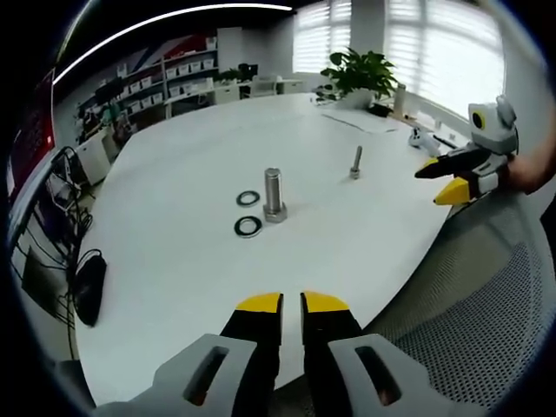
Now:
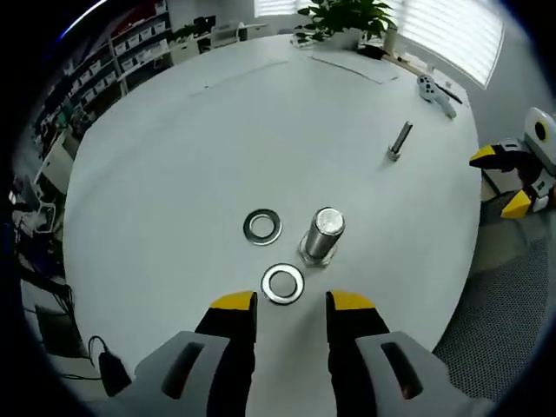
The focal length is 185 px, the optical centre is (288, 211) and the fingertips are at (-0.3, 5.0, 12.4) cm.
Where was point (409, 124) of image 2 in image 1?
[361, 147]
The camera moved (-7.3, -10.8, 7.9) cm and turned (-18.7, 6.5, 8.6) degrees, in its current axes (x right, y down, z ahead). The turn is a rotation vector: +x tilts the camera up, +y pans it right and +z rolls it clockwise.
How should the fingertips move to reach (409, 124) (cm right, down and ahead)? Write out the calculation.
Match in image 1: (361, 147)
Lens distortion: too large to triangulate
Estimated depth ≈ 16.3 cm
Right of the camera ≈ 14.1 cm
Down from the camera ≈ -10.1 cm
Offset = (right, down, depth) − fingertips = (14.1, -10.1, 16.3) − (-0.3, 5.0, 12.4) = (14.4, -15.1, 3.9) cm
Would closing now pinch that exact spot? no
